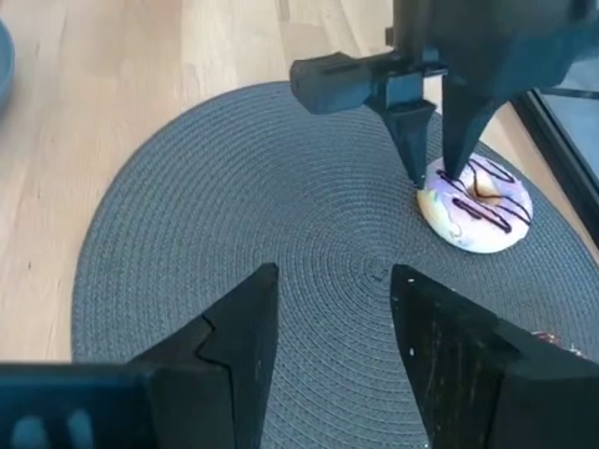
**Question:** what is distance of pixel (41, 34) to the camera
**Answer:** Estimated at 31.8cm.

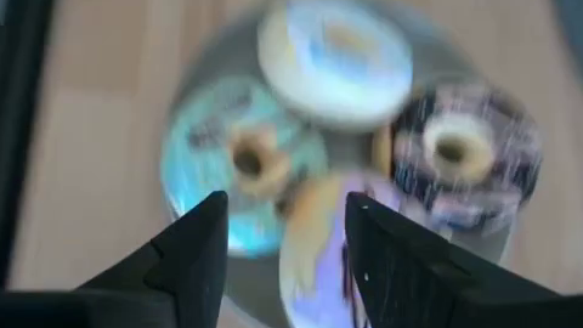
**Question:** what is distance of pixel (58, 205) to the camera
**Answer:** Estimated at 18.7cm.

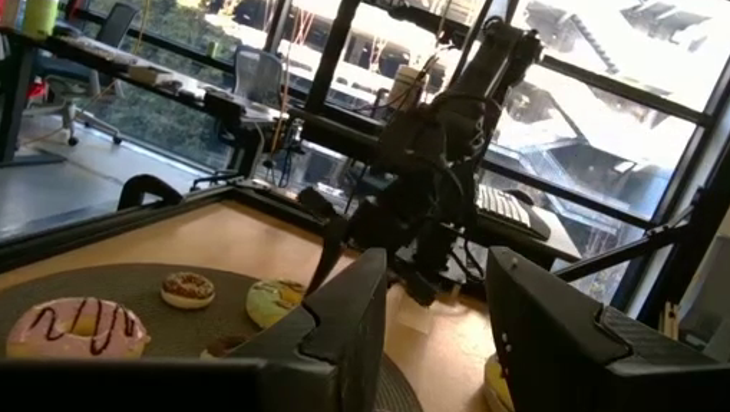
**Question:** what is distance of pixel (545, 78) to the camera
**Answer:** Estimated at 242.1cm.

